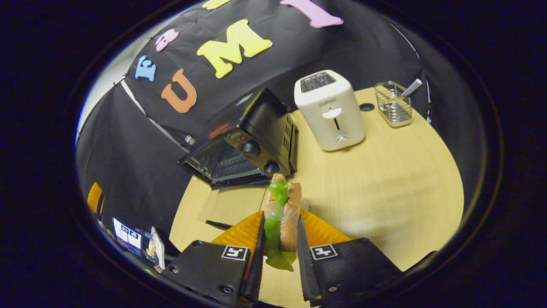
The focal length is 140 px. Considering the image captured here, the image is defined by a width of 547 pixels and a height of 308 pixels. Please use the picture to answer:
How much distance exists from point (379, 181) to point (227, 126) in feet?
1.081

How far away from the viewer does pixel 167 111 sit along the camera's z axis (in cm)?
74.9

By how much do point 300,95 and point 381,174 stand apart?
10.04 inches

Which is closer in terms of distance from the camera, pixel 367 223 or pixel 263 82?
pixel 367 223

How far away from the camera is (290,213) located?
0.115 metres

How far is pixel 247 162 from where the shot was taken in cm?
43.6

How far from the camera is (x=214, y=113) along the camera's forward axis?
758mm

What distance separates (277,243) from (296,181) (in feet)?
0.814

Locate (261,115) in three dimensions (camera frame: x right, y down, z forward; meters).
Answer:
(-0.029, -0.104, 0.292)

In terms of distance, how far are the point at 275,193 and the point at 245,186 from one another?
1.043 feet

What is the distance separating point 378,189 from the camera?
0.203 m

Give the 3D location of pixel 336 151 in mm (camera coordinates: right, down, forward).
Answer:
(157, -16, 326)

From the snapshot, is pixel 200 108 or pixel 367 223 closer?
pixel 367 223

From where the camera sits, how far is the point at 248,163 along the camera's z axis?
0.430 m

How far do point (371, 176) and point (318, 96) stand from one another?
0.684 feet

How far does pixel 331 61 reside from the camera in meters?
0.414

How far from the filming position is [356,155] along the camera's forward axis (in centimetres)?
28.3

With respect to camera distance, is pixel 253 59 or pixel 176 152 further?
pixel 176 152

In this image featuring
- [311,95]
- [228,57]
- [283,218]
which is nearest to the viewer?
[283,218]

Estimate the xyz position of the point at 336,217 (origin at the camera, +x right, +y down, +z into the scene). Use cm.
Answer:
(12.0, 13.0, 22.1)

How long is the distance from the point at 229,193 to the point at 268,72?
60.7 cm

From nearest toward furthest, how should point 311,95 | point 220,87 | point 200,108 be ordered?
point 311,95 → point 220,87 → point 200,108

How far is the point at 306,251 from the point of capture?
67 millimetres
